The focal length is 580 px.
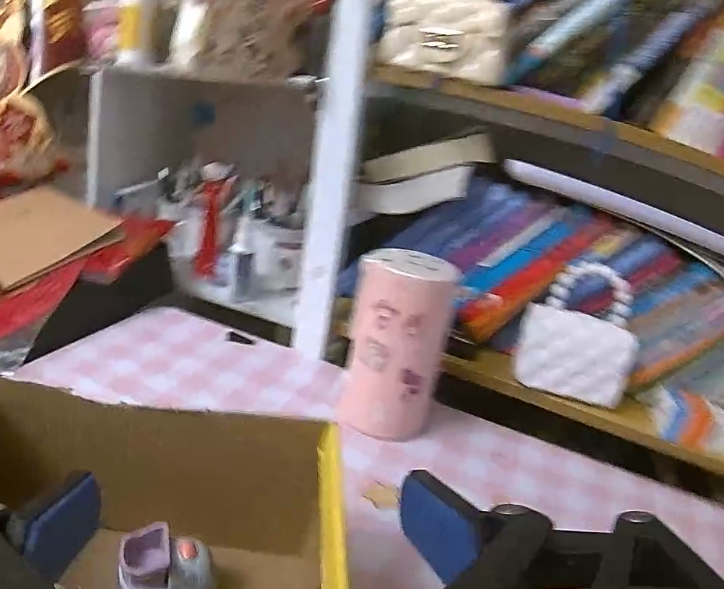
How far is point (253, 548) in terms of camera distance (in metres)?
0.372

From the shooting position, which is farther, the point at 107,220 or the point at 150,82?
the point at 150,82

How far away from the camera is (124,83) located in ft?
2.658

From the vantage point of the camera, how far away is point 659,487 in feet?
1.780

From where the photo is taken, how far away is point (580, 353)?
585 mm

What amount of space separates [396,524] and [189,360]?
303mm

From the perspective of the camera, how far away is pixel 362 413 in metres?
0.542

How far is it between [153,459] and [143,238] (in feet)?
1.513

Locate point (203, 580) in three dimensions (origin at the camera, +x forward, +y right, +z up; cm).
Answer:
(30.7, -8.9, -17.0)

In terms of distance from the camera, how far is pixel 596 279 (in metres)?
0.603

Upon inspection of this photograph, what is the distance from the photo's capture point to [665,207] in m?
0.604

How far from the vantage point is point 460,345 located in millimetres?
658

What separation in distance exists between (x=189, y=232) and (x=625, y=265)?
0.613 metres

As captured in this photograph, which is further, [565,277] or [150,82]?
[150,82]

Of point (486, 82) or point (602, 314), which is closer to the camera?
point (486, 82)

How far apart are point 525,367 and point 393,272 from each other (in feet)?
0.673

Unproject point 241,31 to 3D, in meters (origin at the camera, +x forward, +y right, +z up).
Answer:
(0.590, -0.122, 0.293)

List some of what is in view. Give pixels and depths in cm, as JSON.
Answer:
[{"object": "small toy car", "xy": [164, 566], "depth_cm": 29.4}, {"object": "open cardboard box", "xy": [143, 446], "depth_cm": 33.4}, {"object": "bench", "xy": [206, 360], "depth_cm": 62.0}]
